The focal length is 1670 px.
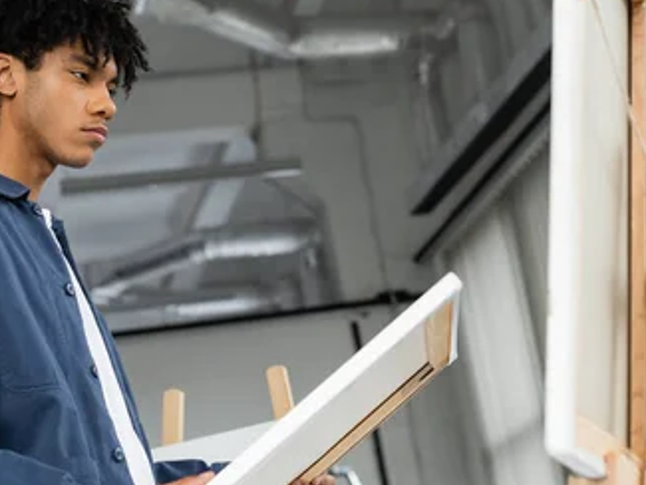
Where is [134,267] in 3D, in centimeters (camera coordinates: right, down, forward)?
(-87, 11, 764)

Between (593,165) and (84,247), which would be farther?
(84,247)

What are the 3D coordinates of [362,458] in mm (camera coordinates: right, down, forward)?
(195, 1059, 8216)

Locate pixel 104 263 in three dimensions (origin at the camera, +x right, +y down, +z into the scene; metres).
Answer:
(-1.00, 0.10, 7.62)

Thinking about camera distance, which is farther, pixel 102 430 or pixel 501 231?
pixel 501 231

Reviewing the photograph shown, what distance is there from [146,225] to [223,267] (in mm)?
516

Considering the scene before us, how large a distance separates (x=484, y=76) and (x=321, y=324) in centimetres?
246

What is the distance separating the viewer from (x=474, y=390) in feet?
25.0

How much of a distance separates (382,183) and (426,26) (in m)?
1.44

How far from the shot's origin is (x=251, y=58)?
6.34m

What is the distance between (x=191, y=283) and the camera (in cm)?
785

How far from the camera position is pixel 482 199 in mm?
7012

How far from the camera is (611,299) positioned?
1373 mm

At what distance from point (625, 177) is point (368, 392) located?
13.7 inches

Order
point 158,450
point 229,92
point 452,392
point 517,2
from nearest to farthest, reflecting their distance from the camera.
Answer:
1. point 158,450
2. point 517,2
3. point 229,92
4. point 452,392

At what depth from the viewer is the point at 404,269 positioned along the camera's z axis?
794 centimetres

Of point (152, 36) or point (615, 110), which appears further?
point (152, 36)

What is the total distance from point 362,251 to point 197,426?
1201mm

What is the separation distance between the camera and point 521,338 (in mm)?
6874

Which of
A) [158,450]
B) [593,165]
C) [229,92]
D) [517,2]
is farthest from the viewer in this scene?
[229,92]

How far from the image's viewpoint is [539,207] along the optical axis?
6.49 metres

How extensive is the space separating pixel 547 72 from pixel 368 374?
4.55 m

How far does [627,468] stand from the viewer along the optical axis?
4.20ft
